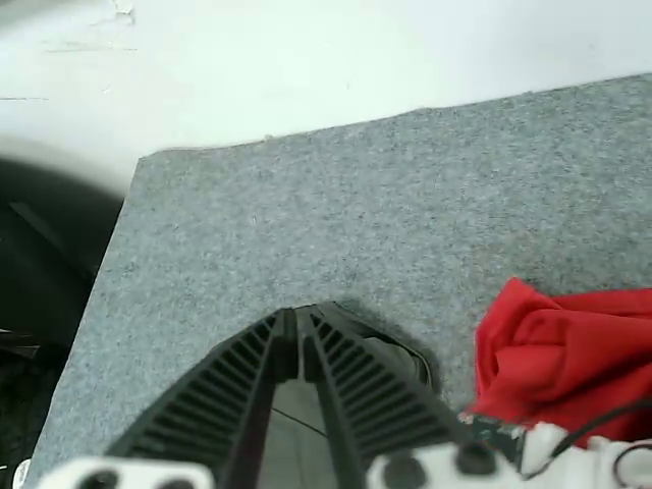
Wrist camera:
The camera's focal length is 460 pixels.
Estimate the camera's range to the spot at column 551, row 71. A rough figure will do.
17 inches
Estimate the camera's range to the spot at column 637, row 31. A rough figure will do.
16 inches
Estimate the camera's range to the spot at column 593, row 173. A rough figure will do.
16 inches
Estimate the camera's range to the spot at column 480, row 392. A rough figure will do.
13 inches
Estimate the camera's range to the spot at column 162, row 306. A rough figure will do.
19 inches
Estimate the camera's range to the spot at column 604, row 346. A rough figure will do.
11 inches
